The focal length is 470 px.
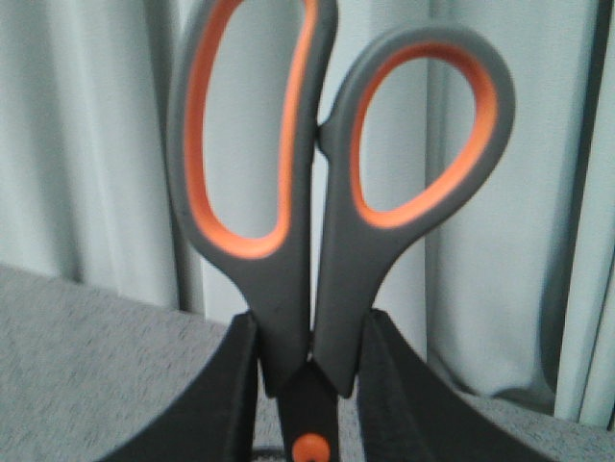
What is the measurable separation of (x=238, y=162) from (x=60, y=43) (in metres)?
0.256

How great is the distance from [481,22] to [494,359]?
1.022 ft

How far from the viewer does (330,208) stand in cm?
10.1

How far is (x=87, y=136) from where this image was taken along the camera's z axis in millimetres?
550

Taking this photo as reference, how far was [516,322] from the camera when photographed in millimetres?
438

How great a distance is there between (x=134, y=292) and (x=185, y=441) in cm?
53.3

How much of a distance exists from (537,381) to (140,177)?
442 mm

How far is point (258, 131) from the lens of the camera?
45.1cm

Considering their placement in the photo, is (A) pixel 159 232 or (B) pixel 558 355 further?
(A) pixel 159 232

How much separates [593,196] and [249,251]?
354mm

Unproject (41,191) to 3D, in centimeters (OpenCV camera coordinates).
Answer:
(-32.1, -3.6, 56.7)

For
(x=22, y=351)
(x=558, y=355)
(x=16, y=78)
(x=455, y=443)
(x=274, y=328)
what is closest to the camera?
(x=455, y=443)

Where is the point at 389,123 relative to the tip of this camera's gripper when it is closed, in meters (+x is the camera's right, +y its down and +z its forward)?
(0.063, -0.111, 0.265)

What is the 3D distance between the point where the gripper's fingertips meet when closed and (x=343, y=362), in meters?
0.013

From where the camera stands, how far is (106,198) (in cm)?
50.7

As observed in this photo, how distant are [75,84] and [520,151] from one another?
0.470 m

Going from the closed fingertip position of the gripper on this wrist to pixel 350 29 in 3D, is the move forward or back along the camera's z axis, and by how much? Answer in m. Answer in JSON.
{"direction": "forward", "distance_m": 0.245}

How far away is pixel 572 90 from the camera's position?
0.345 m

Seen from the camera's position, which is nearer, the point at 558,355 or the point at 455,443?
the point at 455,443

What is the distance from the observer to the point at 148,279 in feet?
1.783

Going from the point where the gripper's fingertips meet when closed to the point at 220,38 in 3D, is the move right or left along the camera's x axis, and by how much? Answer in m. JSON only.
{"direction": "left", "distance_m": 0.021}

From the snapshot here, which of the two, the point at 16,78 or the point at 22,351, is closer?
the point at 22,351

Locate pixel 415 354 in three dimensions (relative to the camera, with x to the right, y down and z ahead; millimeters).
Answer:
(20, 25, 90)

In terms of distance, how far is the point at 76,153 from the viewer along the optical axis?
22.39 inches

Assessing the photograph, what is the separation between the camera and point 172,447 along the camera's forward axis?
0.064 m

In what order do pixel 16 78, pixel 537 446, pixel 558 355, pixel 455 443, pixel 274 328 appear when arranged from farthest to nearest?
pixel 16 78
pixel 558 355
pixel 537 446
pixel 274 328
pixel 455 443

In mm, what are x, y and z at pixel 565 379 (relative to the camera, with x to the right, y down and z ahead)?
(227, 142, 425)
